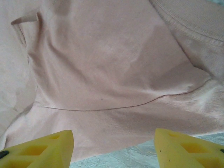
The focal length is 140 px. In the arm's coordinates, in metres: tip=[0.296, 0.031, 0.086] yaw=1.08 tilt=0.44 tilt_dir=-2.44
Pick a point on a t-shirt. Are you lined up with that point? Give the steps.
T-shirt: at (112, 70)
Spot straight below the gripper: (139, 97)
Error right in the picture: about -0.033 m
Error up in the picture: about 0.031 m
Picture right, in the arm's axes = (cos(yaw), sin(yaw)) = (cos(1.08), sin(1.08)) = (0.471, 0.882)
Picture up, in the arm's axes = (-sin(yaw), cos(yaw)) = (-0.882, 0.471)
Move = error right * picture right + error up * picture up = -0.033 * (0.471, 0.882) + 0.031 * (-0.882, 0.471) = (-0.043, -0.015) m
Goal = tip + move = (0.296, 0.031) + (-0.043, -0.015) = (0.253, 0.016) m
Distance to move = sqrt((-0.043)^2 + (-0.015)^2) = 0.046 m
Lined up (within 0.02 m)? 0.046 >= 0.02, so no
